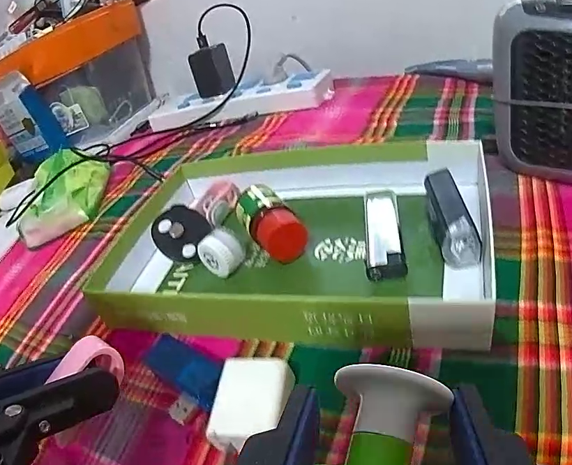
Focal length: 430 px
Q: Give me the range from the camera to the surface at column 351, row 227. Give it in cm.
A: 27.9 cm
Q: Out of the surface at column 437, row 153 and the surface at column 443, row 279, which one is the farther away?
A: the surface at column 437, row 153
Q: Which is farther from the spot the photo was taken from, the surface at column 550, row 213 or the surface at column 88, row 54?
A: the surface at column 88, row 54
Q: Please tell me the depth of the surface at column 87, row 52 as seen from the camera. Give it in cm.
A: 60.1 cm
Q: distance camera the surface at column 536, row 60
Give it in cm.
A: 22.3 cm
